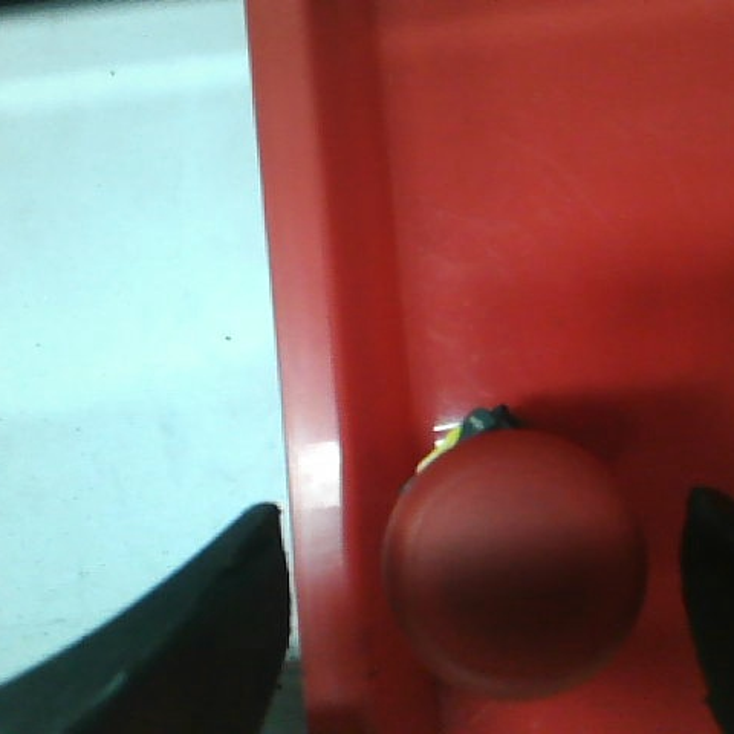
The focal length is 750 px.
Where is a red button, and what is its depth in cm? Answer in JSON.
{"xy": [514, 568], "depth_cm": 10.9}
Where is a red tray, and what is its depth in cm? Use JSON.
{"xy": [684, 230], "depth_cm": 18.4}
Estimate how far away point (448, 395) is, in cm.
18.6
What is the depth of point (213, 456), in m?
0.189
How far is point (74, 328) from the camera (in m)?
0.193
